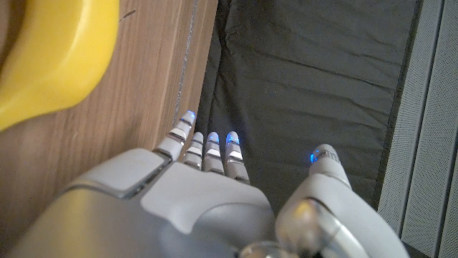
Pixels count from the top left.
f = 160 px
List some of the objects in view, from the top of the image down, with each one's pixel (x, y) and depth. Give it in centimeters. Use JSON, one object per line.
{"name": "black fabric sheet", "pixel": [291, 78], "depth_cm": 63.3}
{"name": "gray perforated metal panel", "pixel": [394, 191], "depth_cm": 112.9}

